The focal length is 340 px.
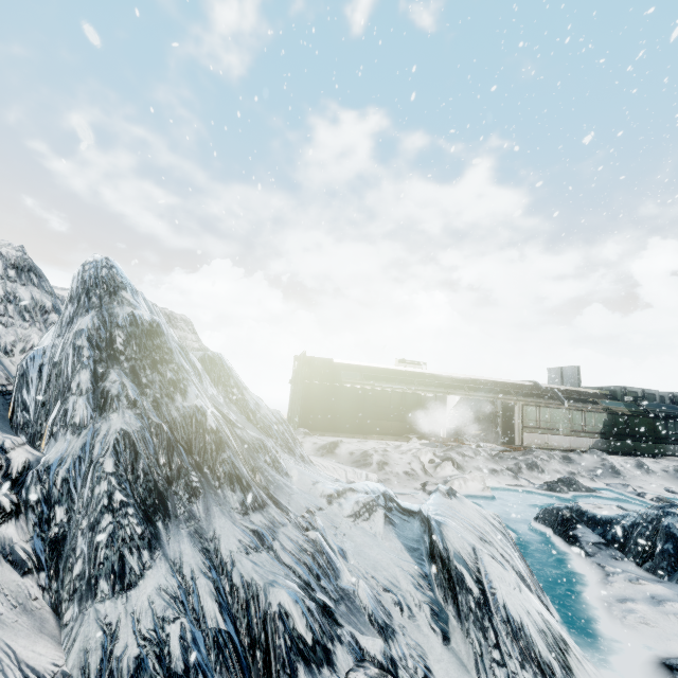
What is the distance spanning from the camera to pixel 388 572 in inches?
190

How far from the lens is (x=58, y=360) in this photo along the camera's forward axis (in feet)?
17.7

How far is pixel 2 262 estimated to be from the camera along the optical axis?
7.06 meters

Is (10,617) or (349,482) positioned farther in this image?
(349,482)

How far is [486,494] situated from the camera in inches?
499

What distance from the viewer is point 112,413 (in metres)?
4.62

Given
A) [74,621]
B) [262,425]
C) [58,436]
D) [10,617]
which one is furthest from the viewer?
[262,425]

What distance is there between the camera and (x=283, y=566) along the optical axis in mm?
3893

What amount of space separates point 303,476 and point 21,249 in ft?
26.0

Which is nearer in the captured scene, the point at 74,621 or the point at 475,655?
the point at 74,621

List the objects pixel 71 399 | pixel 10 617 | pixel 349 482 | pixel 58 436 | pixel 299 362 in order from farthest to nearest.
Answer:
pixel 299 362 → pixel 349 482 → pixel 71 399 → pixel 58 436 → pixel 10 617

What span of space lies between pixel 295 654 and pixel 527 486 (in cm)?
1463

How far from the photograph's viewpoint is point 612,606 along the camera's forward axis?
5.56 metres

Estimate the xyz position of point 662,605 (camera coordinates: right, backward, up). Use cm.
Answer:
(531, -556, -437)

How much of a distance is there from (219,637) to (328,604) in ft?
3.96

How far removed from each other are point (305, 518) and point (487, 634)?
2617 millimetres

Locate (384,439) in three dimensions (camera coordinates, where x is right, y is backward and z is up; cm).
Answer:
(253, -1908, -563)

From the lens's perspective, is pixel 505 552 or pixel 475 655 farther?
pixel 505 552

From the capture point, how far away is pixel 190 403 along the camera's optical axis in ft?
17.4

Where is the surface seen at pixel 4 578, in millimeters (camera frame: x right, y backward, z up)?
(-3052, -3096, -2191)

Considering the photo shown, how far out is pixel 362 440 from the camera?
18.5 m

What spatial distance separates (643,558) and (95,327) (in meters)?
11.8

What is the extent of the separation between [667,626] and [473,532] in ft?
10.3
